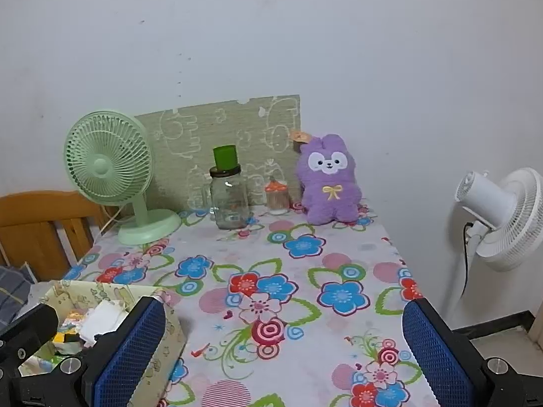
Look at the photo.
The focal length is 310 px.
the purple plush rabbit near (331,181) width across:
13.6 cm
